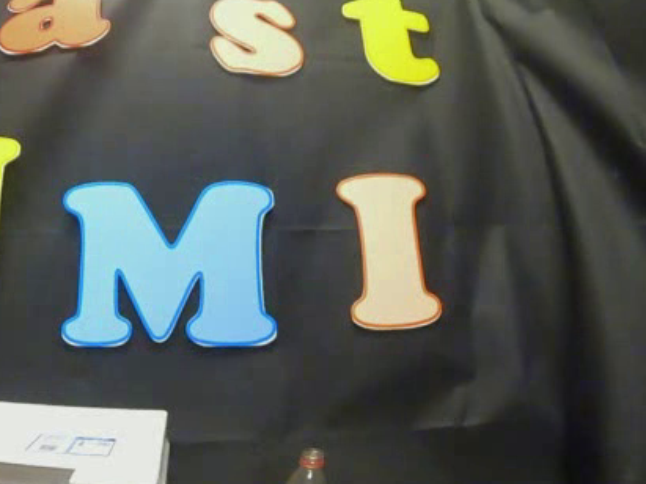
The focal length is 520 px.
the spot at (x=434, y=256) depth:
92.6 cm.
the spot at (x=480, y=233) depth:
96.0 cm.
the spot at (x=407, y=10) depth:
108.9 cm.
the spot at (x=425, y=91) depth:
102.4 cm.
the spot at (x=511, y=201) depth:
98.2 cm.
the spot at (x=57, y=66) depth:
83.2 cm.
